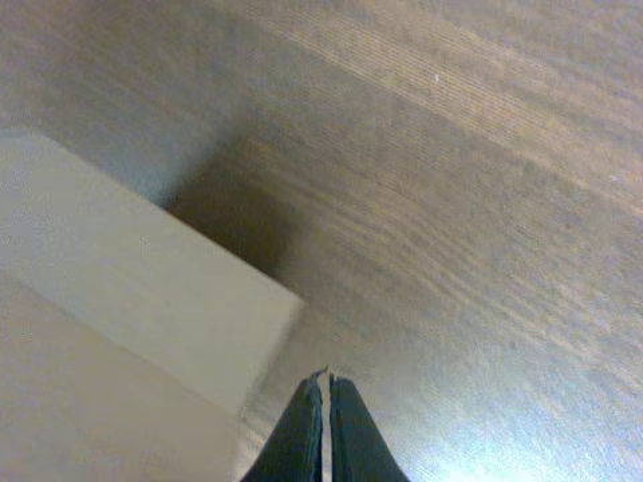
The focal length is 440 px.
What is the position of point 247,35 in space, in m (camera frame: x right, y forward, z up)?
(-0.055, 0.324, 0.154)

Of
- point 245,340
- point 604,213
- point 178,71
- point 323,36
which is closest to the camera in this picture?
point 245,340

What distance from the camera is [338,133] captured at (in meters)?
0.306

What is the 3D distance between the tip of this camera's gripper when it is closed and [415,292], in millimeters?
206

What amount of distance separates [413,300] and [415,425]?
3.26 inches

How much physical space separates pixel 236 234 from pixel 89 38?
0.684ft

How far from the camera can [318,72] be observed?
31.1 centimetres

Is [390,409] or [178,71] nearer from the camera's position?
[390,409]

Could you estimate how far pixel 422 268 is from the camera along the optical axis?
0.953 ft

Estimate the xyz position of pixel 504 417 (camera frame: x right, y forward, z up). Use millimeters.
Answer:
(118, 276, -113)

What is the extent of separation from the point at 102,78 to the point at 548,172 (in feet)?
1.122

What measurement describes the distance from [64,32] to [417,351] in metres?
0.377

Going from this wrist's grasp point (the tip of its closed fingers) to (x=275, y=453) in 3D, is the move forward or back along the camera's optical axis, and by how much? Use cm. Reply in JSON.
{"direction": "back", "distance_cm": 3.2}

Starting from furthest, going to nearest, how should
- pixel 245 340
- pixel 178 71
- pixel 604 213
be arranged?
pixel 178 71
pixel 604 213
pixel 245 340

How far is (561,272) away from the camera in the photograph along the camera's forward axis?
0.891 feet

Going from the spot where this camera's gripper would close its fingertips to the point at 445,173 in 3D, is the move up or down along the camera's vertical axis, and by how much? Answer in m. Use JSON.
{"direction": "up", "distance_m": 0.080}

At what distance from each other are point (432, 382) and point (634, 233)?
15.7cm

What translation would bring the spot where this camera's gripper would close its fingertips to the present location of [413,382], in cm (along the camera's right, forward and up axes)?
(6.0, 19.4, -6.0)

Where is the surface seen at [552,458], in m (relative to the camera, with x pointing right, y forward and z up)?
(0.145, 0.269, -0.137)

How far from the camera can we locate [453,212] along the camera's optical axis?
28.7 cm

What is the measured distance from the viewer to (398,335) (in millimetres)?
292

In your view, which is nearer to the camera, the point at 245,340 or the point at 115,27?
the point at 245,340

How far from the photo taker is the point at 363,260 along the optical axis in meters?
0.299

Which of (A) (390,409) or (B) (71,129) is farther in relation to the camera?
(B) (71,129)

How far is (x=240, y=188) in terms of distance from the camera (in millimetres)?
321

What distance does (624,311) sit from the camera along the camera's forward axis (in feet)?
0.863

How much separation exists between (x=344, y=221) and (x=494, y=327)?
0.121 meters
